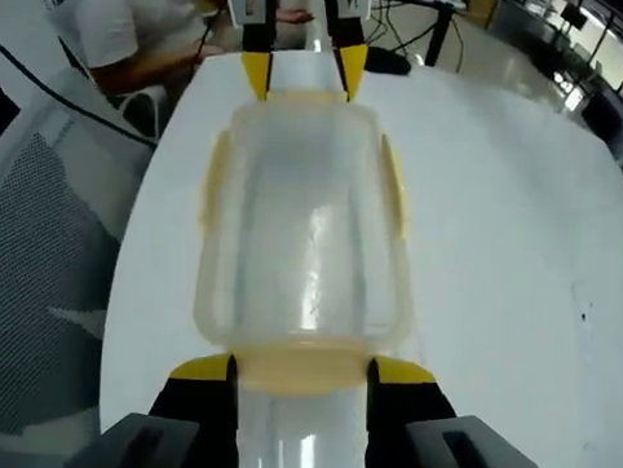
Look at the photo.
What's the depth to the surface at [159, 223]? 25.8 centimetres
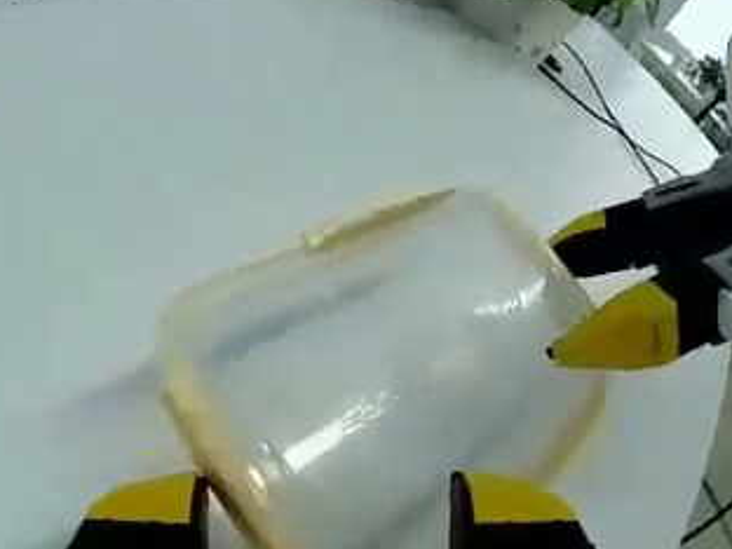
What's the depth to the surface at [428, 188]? 33.1 centimetres
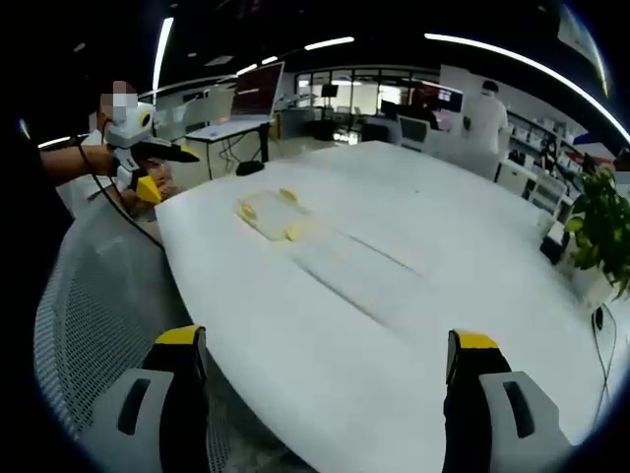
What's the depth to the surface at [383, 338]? 21.1 centimetres
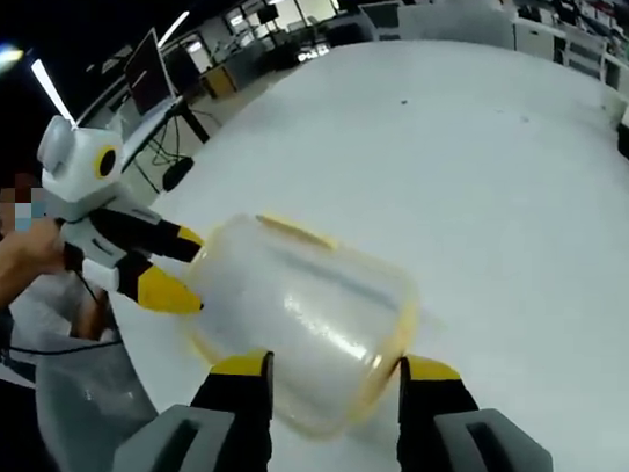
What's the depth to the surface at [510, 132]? 23.8 centimetres
